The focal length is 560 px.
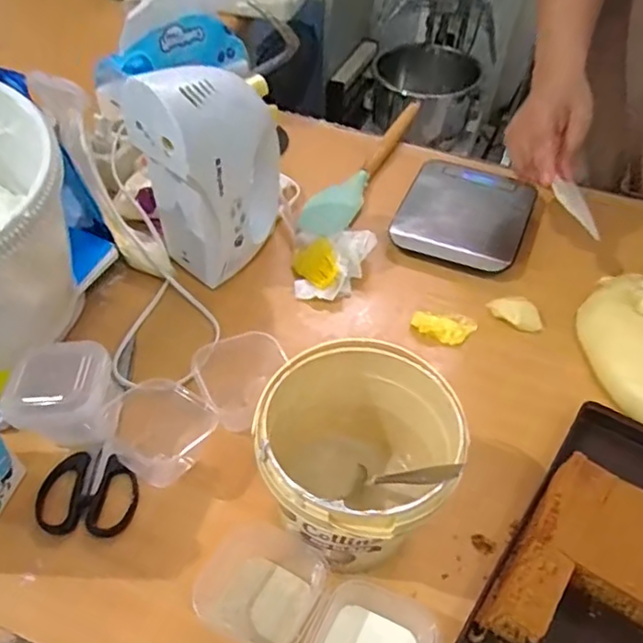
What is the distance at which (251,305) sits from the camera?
1.931 feet

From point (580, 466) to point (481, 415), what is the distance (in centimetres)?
11.3

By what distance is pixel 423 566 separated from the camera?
1.336 feet

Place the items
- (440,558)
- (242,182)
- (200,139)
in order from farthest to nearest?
(242,182) → (200,139) → (440,558)

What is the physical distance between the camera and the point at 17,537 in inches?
16.15

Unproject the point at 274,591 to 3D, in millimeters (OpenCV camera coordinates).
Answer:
(-35, 199, 379)

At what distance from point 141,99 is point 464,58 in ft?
5.457

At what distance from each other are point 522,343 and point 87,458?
0.419 m

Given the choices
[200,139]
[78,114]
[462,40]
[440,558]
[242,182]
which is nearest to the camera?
[440,558]

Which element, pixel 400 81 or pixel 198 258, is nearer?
pixel 198 258

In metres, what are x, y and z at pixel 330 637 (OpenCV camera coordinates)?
(0.006, 0.218, 0.351)

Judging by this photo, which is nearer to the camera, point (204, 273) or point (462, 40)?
point (204, 273)

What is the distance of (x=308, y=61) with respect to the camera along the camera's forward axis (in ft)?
6.869

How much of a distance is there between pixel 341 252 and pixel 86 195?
25.9 centimetres

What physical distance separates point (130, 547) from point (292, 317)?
27.7 cm

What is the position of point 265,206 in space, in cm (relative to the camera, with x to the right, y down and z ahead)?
(-6.0, -10.9, 61.7)

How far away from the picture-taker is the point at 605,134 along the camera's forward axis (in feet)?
2.541

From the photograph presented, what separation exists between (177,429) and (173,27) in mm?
539

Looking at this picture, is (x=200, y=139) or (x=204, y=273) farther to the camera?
(x=204, y=273)

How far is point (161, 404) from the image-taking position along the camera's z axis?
47.4cm

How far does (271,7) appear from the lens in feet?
3.432

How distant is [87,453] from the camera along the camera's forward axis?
44.9 centimetres

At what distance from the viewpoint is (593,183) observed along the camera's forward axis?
2.606 feet
